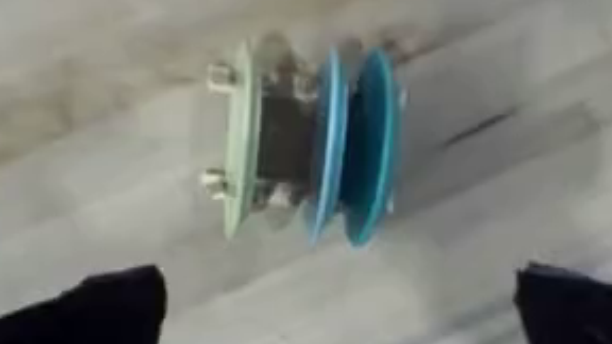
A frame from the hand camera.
camera depth of pixel <347, 187> (cm)	43.1
pixel <470, 177> distance from lens (cm)	51.3
pixel <487, 277> to pixel <321, 198> depth separation (cm)	10.2
pixel <139, 128> depth (cm)	51.8
range pixel <347, 187> to pixel <139, 128> (cm)	16.2
pixel <209, 60> camera distance (cm)	51.3
point-to-point distance pixel <470, 177>–pixel <66, 32> (cm)	27.9
pixel <66, 32> observed depth (cm)	51.5
